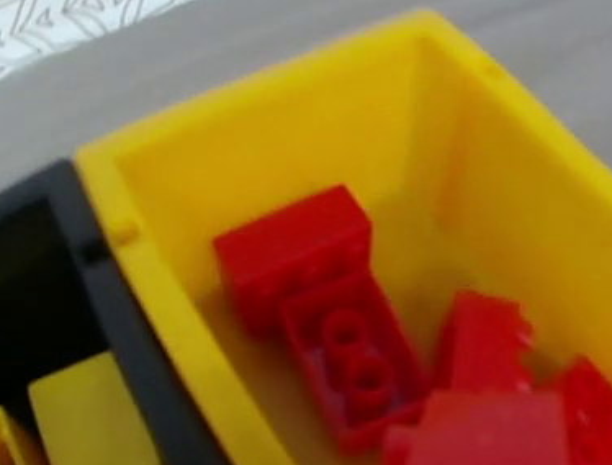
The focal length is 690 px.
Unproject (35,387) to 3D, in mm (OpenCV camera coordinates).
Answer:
(-81, 44, 183)

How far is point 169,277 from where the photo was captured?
0.493 feet

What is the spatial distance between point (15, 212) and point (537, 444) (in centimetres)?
14.0

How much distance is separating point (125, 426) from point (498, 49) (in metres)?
0.242

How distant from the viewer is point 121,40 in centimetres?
32.4

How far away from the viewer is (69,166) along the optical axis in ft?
0.561

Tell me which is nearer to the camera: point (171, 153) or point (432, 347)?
point (171, 153)

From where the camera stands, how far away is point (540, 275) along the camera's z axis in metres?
0.202

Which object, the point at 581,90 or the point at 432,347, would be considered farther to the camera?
the point at 581,90

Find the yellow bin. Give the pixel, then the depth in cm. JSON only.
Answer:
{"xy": [531, 190], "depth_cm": 18.9}

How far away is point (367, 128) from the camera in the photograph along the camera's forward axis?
0.691 ft

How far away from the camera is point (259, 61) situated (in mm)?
309

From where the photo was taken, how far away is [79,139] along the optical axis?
285mm

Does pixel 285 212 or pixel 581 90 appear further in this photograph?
pixel 581 90

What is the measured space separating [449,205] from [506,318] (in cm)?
5.6

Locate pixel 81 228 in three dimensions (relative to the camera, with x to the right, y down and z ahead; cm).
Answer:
(-5.5, -0.1, 16.0)

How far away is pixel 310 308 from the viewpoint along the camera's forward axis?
8.12 inches

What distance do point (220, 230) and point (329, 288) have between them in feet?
0.123
